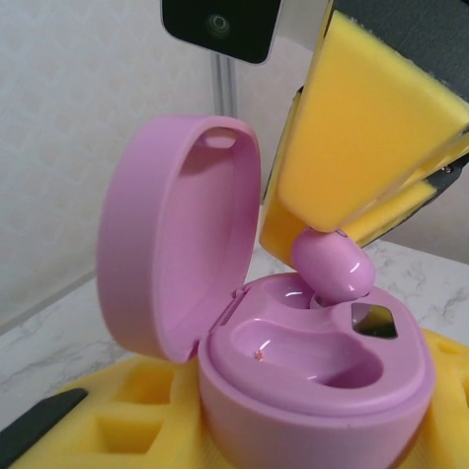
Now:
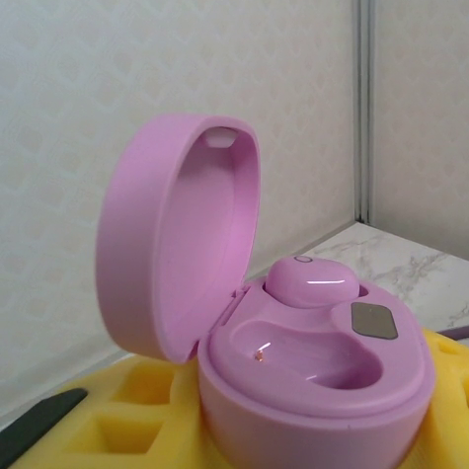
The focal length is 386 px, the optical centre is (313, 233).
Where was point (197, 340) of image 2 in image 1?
on the gripper
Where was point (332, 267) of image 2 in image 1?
moved
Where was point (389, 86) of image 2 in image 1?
hidden
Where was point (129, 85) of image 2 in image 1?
out of view
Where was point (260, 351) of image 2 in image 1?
moved
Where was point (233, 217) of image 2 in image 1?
moved
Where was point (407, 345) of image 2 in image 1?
on the gripper
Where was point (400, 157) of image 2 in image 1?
[267, 122]
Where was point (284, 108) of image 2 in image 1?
[123, 57]
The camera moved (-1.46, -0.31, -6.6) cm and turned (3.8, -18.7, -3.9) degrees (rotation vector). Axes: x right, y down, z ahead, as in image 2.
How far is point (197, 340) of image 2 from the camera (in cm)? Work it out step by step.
Match in image 1: it moves with the camera, so can't triangulate
Depth: about 6.8 cm
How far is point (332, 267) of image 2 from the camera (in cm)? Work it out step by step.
Match in image 1: it moved, so can't triangulate
Depth: about 8.7 cm
